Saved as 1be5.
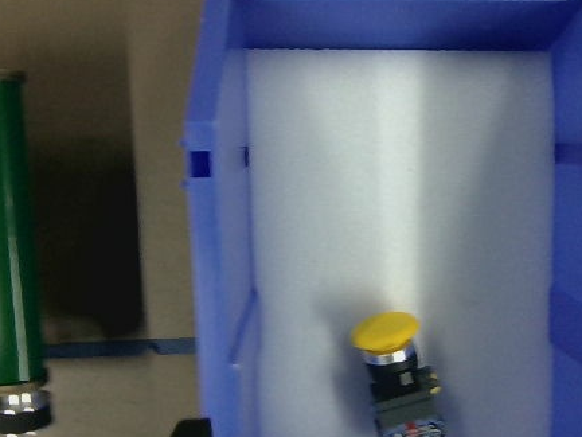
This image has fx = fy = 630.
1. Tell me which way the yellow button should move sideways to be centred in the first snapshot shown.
left
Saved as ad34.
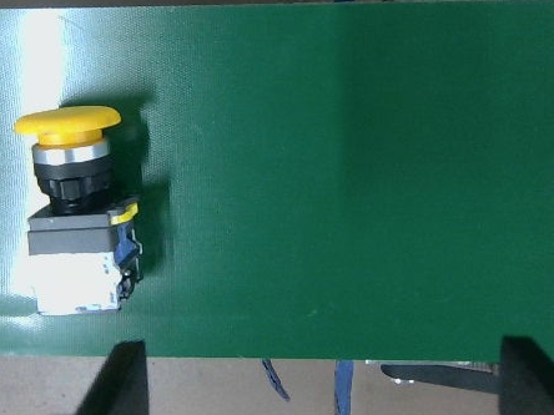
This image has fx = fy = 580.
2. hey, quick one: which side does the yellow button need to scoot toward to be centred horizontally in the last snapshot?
right
